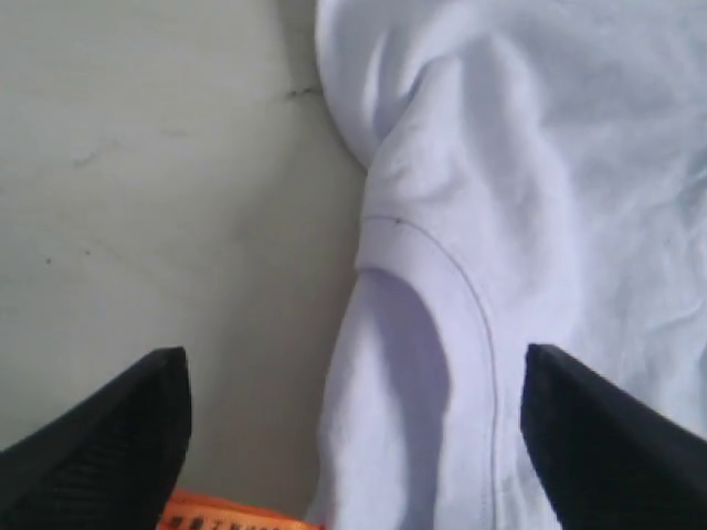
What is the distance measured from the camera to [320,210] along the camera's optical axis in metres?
0.188

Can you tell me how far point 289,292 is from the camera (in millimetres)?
181

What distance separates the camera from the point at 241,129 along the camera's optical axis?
189 millimetres

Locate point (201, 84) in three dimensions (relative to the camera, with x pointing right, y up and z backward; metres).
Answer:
(-0.052, 0.054, -0.190)

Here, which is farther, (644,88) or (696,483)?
(644,88)

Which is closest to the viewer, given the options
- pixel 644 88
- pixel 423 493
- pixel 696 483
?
pixel 696 483

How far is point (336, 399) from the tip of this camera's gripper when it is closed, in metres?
0.042

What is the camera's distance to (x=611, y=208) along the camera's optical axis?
0.186 metres

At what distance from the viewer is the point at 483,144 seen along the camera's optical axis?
0.190 meters

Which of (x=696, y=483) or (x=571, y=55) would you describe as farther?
(x=571, y=55)

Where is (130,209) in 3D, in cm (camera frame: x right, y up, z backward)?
(-7.2, 1.0, -17.9)

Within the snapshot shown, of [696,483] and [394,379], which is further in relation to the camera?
[394,379]

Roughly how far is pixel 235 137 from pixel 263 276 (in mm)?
50

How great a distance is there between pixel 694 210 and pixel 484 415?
0.110 metres

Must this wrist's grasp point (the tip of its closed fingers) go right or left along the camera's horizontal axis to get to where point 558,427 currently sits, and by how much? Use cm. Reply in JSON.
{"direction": "right", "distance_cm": 3.7}

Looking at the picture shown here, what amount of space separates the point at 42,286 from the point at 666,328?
8.23 inches

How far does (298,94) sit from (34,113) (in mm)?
87

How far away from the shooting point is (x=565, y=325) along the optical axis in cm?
18.2

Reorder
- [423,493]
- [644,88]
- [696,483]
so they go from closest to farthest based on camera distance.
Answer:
[696,483], [423,493], [644,88]

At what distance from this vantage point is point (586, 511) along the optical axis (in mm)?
92

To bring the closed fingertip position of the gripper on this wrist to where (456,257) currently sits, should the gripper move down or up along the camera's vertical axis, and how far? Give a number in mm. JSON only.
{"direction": "up", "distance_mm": 27}

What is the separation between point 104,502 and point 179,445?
0.030 meters

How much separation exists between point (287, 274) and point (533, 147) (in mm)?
96

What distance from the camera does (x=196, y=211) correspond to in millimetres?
182

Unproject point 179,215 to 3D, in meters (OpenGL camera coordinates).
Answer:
(-0.057, 0.008, -0.181)

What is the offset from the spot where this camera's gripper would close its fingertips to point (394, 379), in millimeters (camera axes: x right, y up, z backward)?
(11, -10, -42)

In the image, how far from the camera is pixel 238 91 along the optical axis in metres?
0.192
